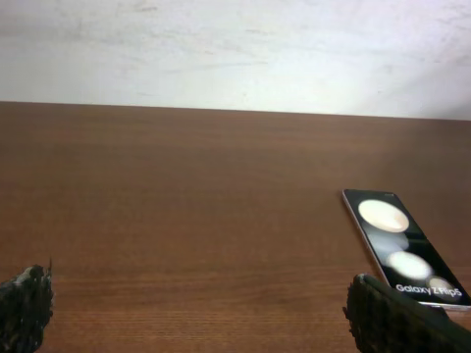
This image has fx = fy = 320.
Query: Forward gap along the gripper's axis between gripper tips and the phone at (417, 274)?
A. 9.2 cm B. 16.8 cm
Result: B.
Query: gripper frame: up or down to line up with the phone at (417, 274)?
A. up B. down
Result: B.
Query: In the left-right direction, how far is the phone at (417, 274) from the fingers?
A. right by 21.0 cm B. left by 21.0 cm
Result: A.
